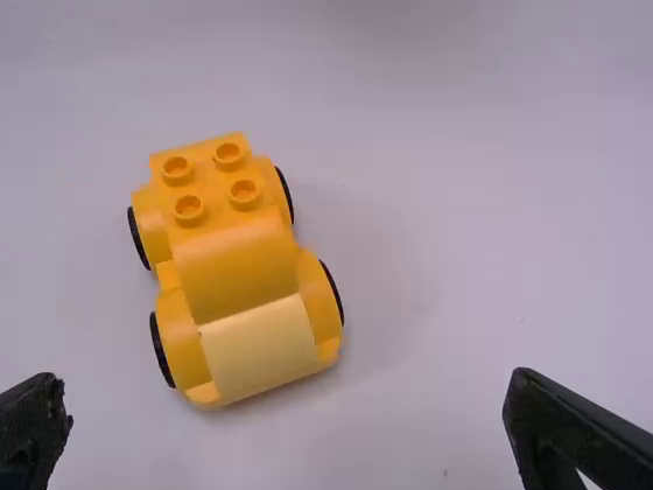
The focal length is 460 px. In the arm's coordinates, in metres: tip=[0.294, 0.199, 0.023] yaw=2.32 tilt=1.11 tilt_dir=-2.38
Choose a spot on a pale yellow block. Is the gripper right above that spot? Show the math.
Pale yellow block: pixel (260, 349)
Spot straight below the gripper: (288, 460)
Error right in the image ≈ -0.007 m
Error up in the image ≈ 0.025 m
Image right, in the arm's axes = (cos(yaw), sin(yaw)) = (cos(2.32), sin(2.32)) = (-0.681, 0.732)
Image up, in the arm's axes = (-sin(yaw), cos(yaw)) = (-0.732, -0.681)
Move = error right × image right + error up × image up = -0.007 × (-0.681, 0.732) + 0.025 × (-0.732, -0.681) = (-0.014, -0.022) m
Goal = tip + move = (0.294, 0.199) + (-0.014, -0.022) = (0.280, 0.177) m
Distance to move = √((-0.014)² + (-0.022)²) = 0.026 m
Lined up (within 0.02 m)? 0.026 ≥ 0.02, so no
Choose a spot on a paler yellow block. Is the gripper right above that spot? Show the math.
Paler yellow block: pixel (247, 320)
Spot straight below the gripper: (288, 460)
Error right in the image ≈ -0.011 m
Error up in the image ≈ 0.031 m
Image right, in the arm's axes = (cos(yaw), sin(yaw)) = (cos(2.32), sin(2.32)) = (-0.681, 0.732)
Image up, in the arm's axes = (-sin(yaw), cos(yaw)) = (-0.732, -0.681)
Move = error right × image right + error up × image up = -0.011 × (-0.681, 0.732) + 0.031 × (-0.732, -0.681) = (-0.015, -0.029) m
Goal = tip + move = (0.294, 0.199) + (-0.015, -0.029) = (0.279, 0.170) m
Distance to move = √((-0.015)² + (-0.029)²) = 0.033 m
Lined up (within 0.02 m)? 0.033 ≥ 0.02, so no
